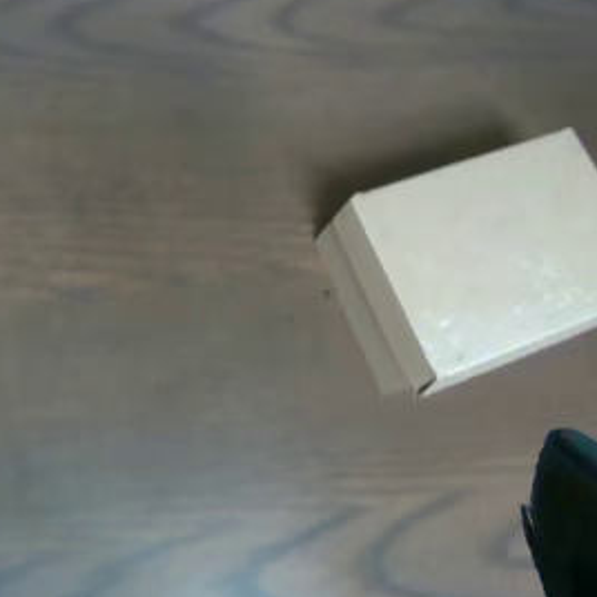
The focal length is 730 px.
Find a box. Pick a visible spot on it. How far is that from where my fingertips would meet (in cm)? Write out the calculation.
Where the fingertips would meet: pixel (184, 463), depth ≈ 9.5 cm
Box: pixel (486, 259), depth ≈ 50.9 cm
Forward = object depth - fingertip depth = 50.9 - 9.5 = 41.4 cm
Right of the fingertips ≈ 20.8 cm
Down from the fingertips ≈ 0.3 cm
Straight-line distance = sqrt(forward^2 + right^2 + down^2) = sqrt(41.4^2 + 20.8^2 + 0.3^2) = 46.3 cm
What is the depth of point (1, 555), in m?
0.496
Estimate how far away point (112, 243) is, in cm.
59.1
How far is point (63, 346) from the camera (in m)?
0.556
